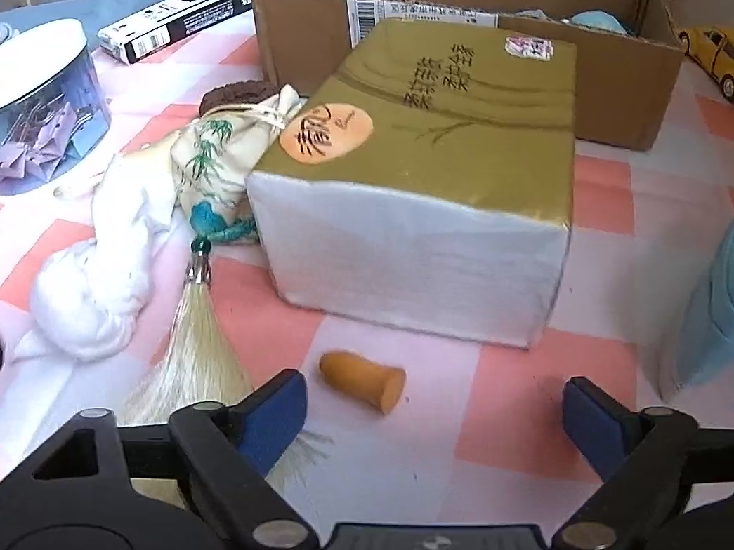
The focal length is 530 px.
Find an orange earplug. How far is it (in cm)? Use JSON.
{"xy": [363, 380], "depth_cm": 15.3}
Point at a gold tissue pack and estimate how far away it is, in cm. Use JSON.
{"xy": [433, 173], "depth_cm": 14.4}
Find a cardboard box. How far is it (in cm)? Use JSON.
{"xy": [454, 13], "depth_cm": 22.8}
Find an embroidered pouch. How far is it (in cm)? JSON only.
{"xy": [216, 152], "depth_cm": 18.9}
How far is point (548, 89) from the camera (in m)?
0.181
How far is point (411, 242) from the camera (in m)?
0.148
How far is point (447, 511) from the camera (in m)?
0.135
